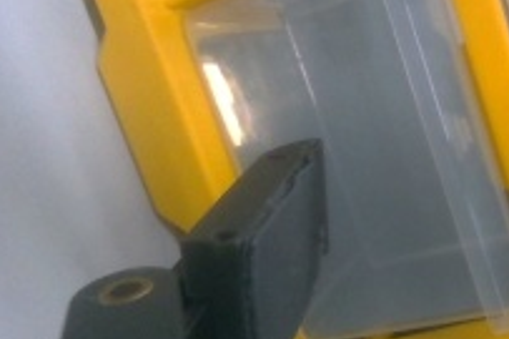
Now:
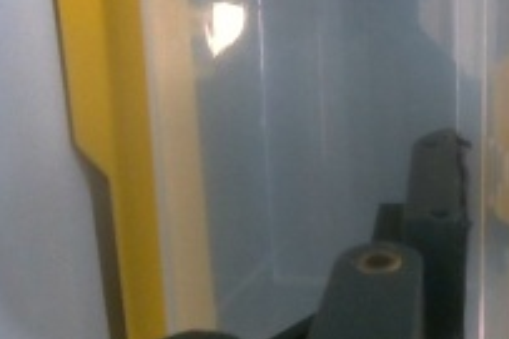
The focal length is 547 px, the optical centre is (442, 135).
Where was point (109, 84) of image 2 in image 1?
[165, 161]
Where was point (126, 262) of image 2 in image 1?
hidden
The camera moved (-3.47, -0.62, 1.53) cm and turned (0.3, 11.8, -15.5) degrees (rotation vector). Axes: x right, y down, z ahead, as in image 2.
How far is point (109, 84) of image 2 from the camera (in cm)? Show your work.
In image 1: (165, 161)
Lens distortion: small
Corrected for the turn = (165, 161) rotated by (-0.3, -11.8, 15.5) degrees = (9, 65)
Parallax in x = 9 - 109 = -100 px
Pixels from centre = 9 - 442 = -433 px
Depth = (focal length * move right - pixels from centre * move ahead) / parallax = (547 * (-3.47) - (-433) * 1.53) / (-100) = (-1898.09 - (-662.49)) / (-100) = -1235.6 / (-100) = 12.4 cm
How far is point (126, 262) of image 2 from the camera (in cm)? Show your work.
In image 1: hidden, so can't triangulate
Depth ≈ 13.5 cm
